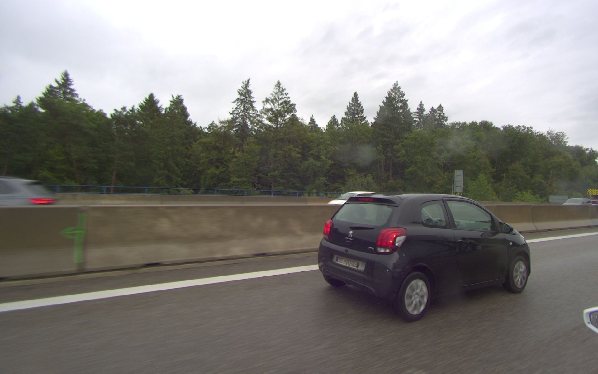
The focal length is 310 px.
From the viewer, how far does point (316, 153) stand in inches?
2281

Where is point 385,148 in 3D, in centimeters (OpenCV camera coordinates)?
(2069, -970, 7513)

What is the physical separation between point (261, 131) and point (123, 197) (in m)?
67.1

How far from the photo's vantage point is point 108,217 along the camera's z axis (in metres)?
5.13

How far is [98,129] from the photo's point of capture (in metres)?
42.1

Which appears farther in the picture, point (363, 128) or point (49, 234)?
point (363, 128)

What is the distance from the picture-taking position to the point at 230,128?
2387 inches

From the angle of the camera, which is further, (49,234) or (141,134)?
(141,134)

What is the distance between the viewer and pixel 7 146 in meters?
31.4

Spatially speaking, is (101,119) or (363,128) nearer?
(101,119)

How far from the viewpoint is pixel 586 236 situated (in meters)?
11.0

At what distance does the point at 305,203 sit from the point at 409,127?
6026 centimetres

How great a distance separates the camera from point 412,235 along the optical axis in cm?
363

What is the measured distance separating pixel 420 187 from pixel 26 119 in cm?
6639

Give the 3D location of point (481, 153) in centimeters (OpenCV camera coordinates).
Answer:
(4431, -853, 7541)

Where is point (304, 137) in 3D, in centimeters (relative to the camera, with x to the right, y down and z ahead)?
(67, -1032, 6382)

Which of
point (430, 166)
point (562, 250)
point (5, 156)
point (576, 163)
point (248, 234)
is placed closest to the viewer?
point (248, 234)

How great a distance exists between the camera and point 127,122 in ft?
131

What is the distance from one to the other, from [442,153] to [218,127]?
186ft

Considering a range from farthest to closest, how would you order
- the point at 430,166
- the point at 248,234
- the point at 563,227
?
the point at 430,166, the point at 563,227, the point at 248,234

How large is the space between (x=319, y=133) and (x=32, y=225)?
53314 millimetres

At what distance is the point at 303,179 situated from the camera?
62.5 metres

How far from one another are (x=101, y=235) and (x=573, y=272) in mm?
8564
